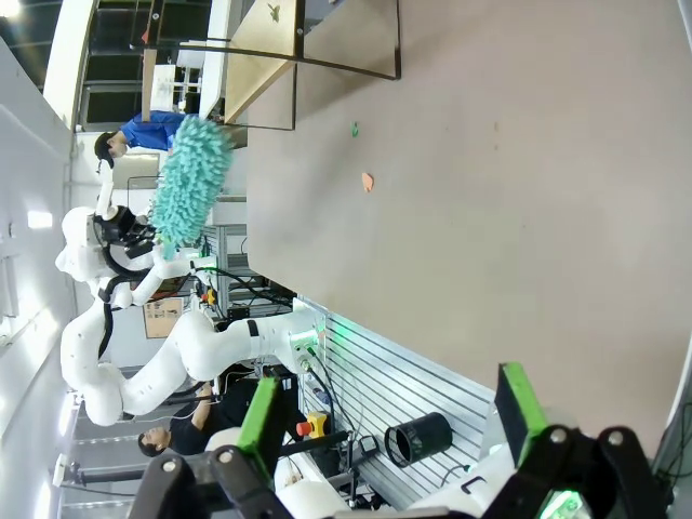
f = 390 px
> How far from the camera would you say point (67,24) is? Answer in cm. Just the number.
330.6
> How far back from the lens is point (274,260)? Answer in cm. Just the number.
101.8
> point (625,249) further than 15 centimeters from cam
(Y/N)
Y
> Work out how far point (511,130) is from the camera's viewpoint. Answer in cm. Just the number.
35.9
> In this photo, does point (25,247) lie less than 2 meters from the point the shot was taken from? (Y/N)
N
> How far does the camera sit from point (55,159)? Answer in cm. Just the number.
396.4
